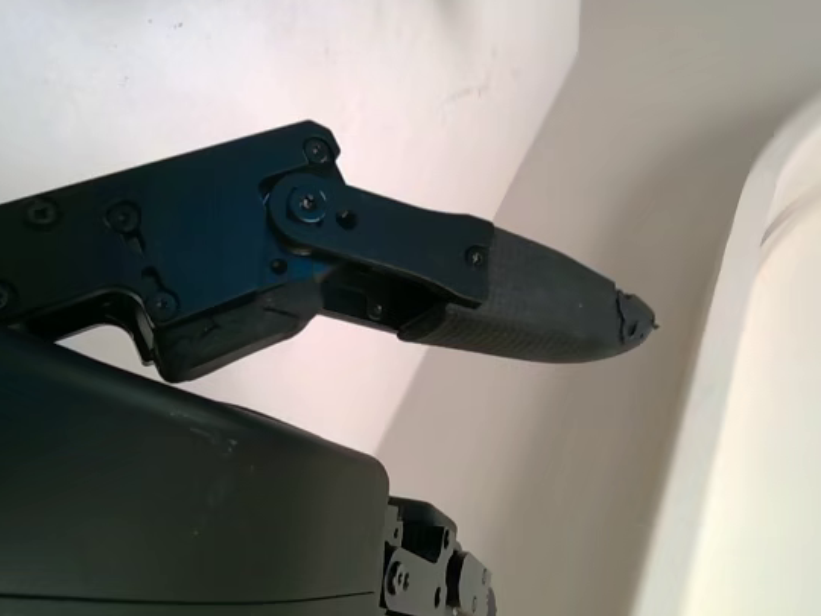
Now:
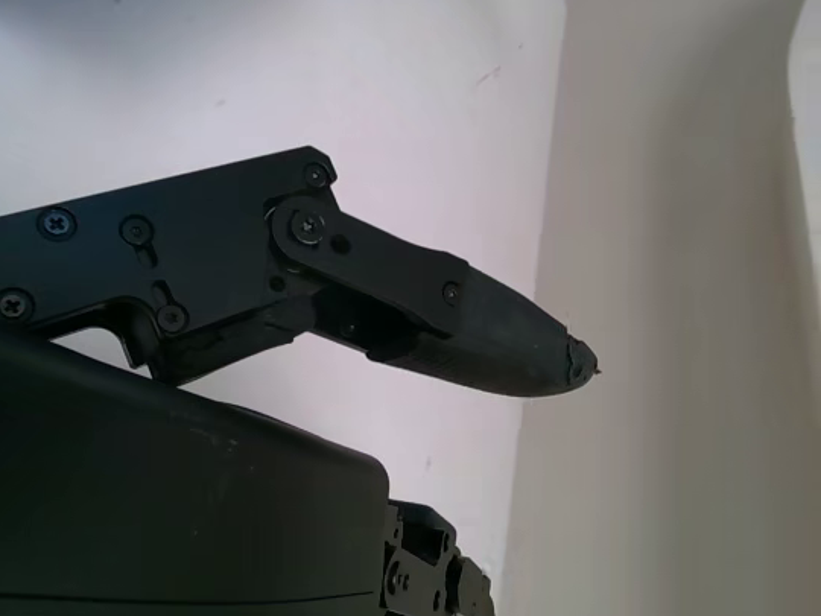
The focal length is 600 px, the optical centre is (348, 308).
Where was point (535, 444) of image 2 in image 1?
[399, 444]
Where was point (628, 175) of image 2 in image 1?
[571, 230]
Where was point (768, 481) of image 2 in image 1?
[580, 539]
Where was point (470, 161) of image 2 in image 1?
[424, 166]
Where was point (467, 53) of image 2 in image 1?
[457, 63]
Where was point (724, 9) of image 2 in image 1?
[709, 110]
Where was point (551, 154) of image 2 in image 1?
[512, 185]
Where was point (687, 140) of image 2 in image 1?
[633, 217]
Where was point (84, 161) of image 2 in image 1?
[4, 39]
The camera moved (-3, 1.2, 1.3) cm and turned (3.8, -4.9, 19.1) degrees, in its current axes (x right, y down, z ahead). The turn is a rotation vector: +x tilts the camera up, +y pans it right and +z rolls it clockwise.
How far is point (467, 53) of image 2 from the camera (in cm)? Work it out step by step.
Same point in image 1: (457, 63)
Lens distortion: small
Corrected for the turn = (457, 63) rotated by (-3.8, 4.9, -19.1) degrees = (427, 75)
Disparity in x = 427 - 467 = -40 px
Pixels from centre = 427 - 348 = 79 px
Depth = (focal length * move right - pixels from centre * move ahead) / disparity = (600 * (-3) - 79 * 1.3) / (-40) = (-1800 - 102.7) / (-40) = -1902.7 / (-40) = 47.6 cm
